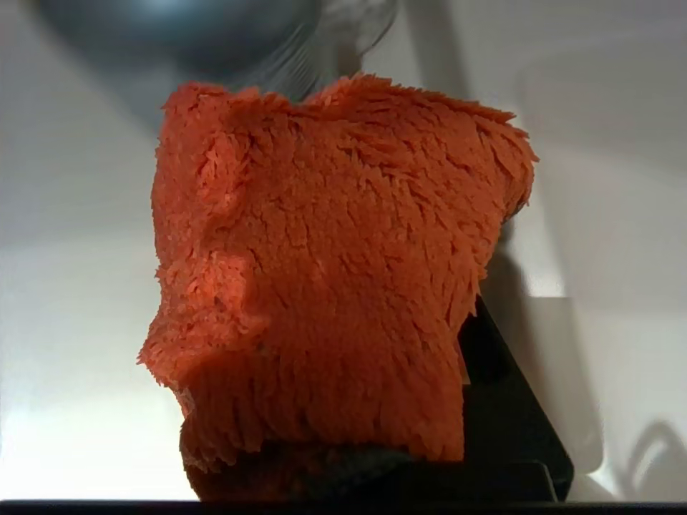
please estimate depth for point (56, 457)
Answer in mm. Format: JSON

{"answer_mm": 227}

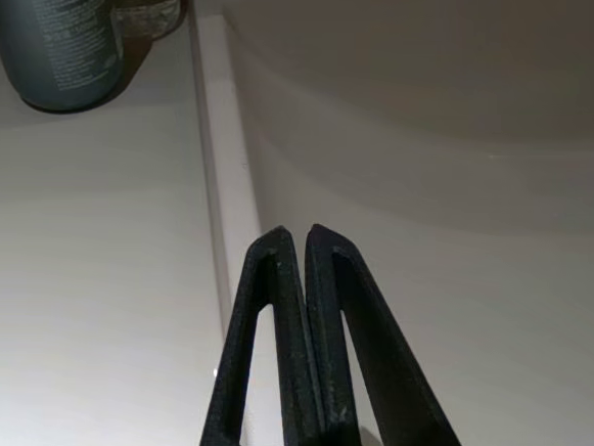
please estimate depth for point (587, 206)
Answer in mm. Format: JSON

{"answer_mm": 458}

